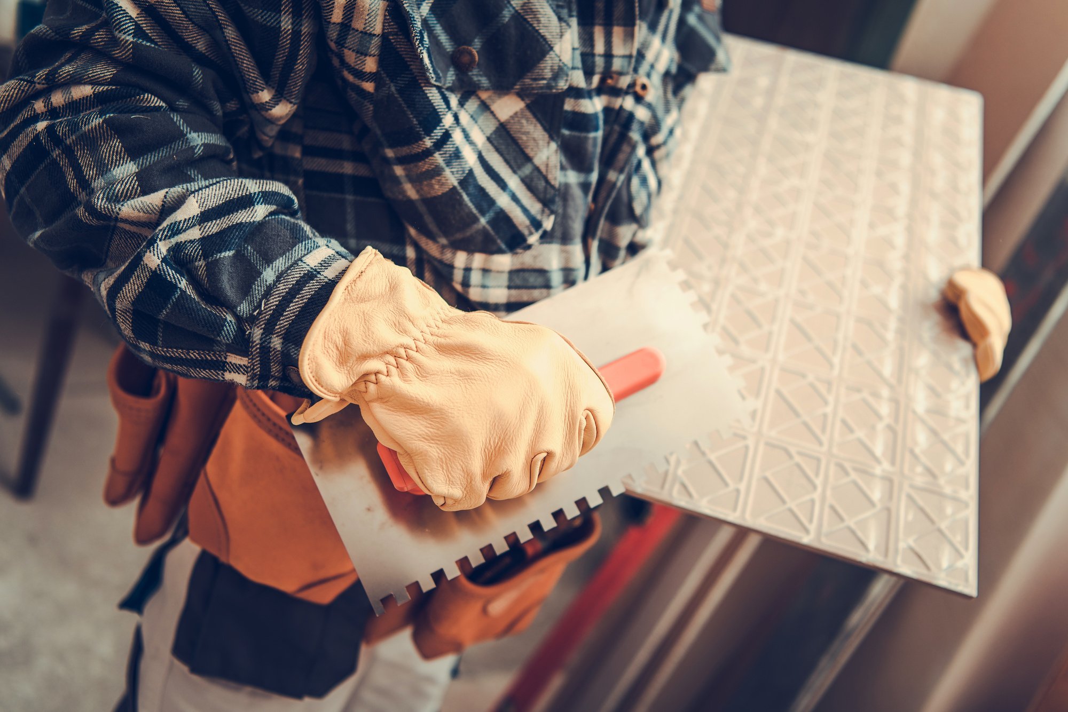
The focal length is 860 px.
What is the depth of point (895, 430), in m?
0.673
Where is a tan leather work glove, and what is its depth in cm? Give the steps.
Location: (450, 385)
Edges: (316, 321), (588, 449)
Span in pixels = sqrt((588 - 316)^2 + (449 - 321)^2) = 301 px
Actual span: about 18.2 cm
Distance = focal length * actual span / span in pixels = 860 * 18.2 / 301 = 52.0 cm
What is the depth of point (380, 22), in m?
0.524
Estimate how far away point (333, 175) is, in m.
0.595
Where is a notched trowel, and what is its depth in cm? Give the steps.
Location: (622, 451)
Edges: (347, 544), (706, 333)
Span in pixels = sqrt((706 - 347)^2 + (544 - 333)^2) = 416 px
Actual span: about 28.2 cm
Distance = focal length * actual span / span in pixels = 860 * 28.2 / 416 = 58.3 cm
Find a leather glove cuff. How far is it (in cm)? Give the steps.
Location: (367, 323)
Edges: (305, 383), (414, 276)
Span in pixels = sqrt((414 - 305)^2 + (383 - 276)^2) = 153 px
Actual span: about 9.1 cm
Distance = focal length * actual span / span in pixels = 860 * 9.1 / 153 = 51.2 cm
